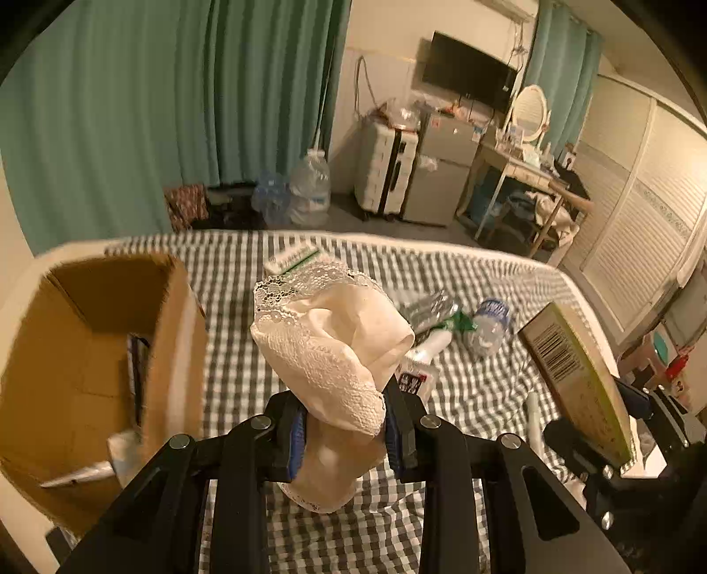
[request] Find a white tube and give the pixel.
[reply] (x=426, y=348)
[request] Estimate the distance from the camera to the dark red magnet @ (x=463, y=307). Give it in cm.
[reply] I don't see any dark red magnet in this image.
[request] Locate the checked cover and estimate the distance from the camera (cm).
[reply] (x=248, y=353), 32.5 cm
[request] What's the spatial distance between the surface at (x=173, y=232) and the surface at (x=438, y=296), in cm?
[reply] 140.3 cm
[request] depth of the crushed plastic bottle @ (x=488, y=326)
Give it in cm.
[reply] 34.8 cm
